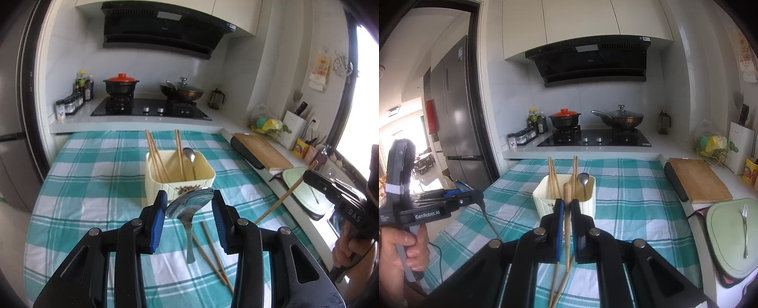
How far from the camera would you say the holder at <590, 206> is?

0.346 m

Let me know the depth of the stove at <594, 140>.

0.956 m

Could you estimate how far the fridge at <455, 113> is from the camera?

0.920 m

The point at <623, 144> or the point at <615, 88>, which one's closer?

the point at <623, 144>

Now determine: the point at <578, 133> or the point at <531, 93>, which is farther from the camera?

the point at <531, 93>

